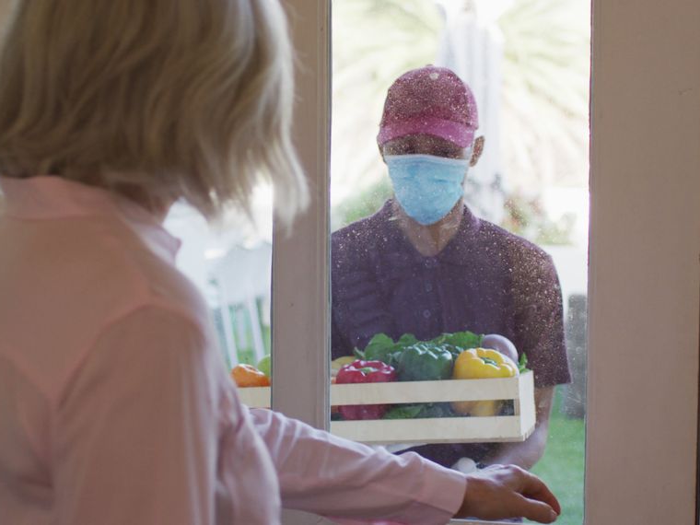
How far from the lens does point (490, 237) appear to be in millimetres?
1322

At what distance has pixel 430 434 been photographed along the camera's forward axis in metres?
1.34

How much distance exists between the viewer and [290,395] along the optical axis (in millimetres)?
1380

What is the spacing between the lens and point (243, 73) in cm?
70

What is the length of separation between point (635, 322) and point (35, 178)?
2.74 ft

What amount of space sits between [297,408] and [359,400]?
9cm

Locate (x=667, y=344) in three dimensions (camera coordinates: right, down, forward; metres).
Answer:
(0.41, 0.10, 1.24)

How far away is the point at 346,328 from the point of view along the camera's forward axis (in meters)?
1.37

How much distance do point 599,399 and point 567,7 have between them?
52cm

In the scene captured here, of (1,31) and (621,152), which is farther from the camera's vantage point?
(621,152)

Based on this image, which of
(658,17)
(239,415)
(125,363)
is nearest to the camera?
(125,363)

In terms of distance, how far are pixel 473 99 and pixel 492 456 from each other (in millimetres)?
490

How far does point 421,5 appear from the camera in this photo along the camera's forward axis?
1328 mm

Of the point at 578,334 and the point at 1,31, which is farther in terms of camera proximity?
the point at 578,334

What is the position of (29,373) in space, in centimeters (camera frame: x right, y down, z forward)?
(-21, 7, 62)

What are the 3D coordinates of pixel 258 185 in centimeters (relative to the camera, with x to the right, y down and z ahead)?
(-7, -6, 75)

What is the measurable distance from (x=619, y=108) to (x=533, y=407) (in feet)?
1.35

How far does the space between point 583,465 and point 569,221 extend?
1.07ft

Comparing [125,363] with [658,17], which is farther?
[658,17]

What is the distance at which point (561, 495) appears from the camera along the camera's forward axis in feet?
4.30

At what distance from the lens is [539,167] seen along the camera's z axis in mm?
1287

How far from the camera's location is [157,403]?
60cm

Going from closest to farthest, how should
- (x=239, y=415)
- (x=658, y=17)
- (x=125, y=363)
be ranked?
(x=125, y=363) < (x=239, y=415) < (x=658, y=17)
